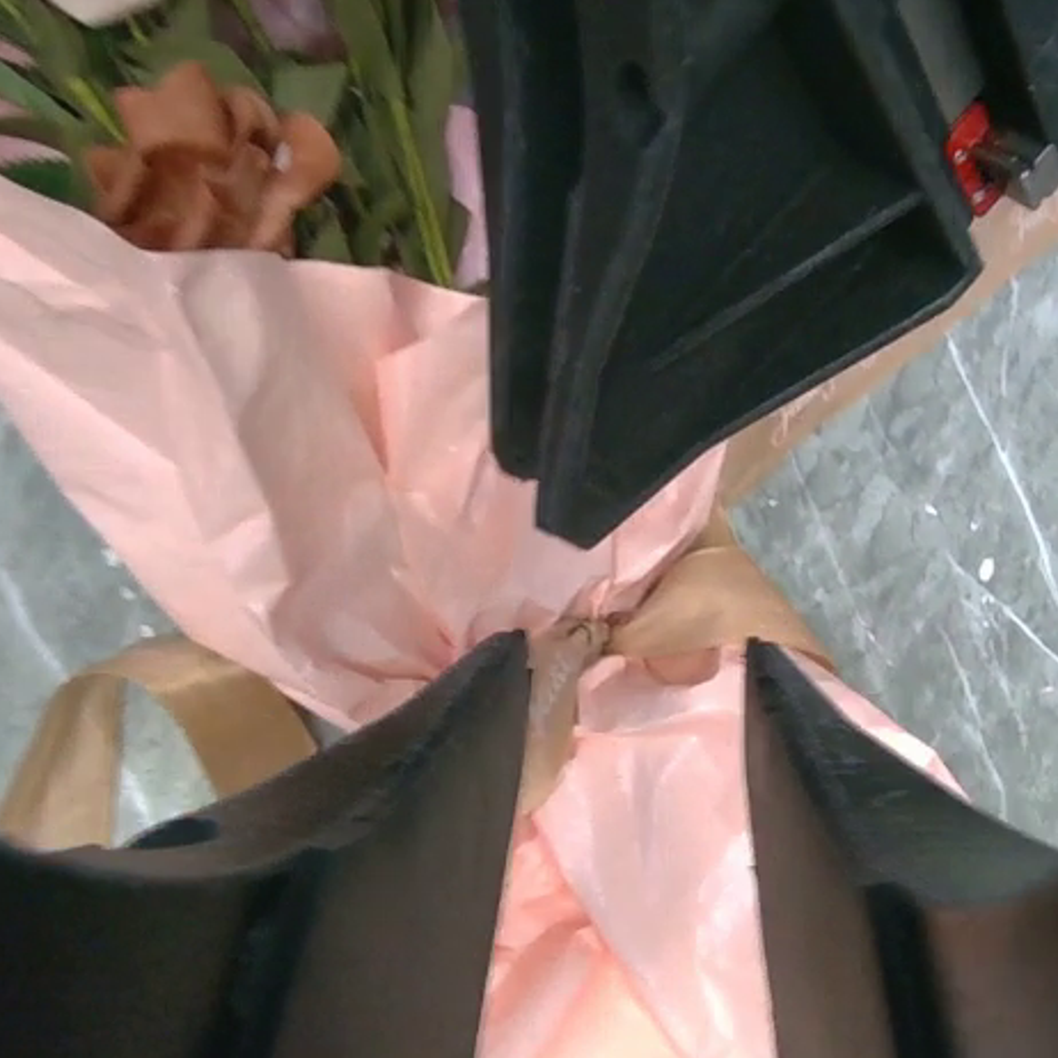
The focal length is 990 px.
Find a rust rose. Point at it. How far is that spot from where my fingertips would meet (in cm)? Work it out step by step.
Where the fingertips would meet: at (634, 658), depth ≈ 14.9 cm
Rust rose: at (216, 170), depth ≈ 19.7 cm
Forward = object depth − fingertip depth = 19.7 − 14.9 = 4.8 cm
Right of the fingertips ≈ -8.6 cm
Down from the fingertips ≈ -9.2 cm
Distance = √(forward² + right² + down²) = √(4.8² + (-8.6)² + (-9.2)²) = 13.5 cm
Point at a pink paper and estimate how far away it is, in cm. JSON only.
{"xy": [243, 392], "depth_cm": 21.5}
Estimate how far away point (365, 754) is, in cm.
9.6
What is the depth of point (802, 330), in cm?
15.5
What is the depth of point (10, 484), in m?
0.242
